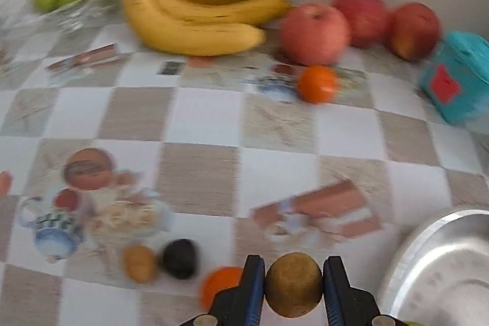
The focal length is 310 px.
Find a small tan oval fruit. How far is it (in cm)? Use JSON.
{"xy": [294, 283], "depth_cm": 11.0}
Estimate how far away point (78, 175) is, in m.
0.22
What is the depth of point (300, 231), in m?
0.23
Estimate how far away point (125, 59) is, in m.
0.28
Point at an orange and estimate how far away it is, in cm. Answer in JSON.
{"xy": [316, 86], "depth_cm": 26.9}
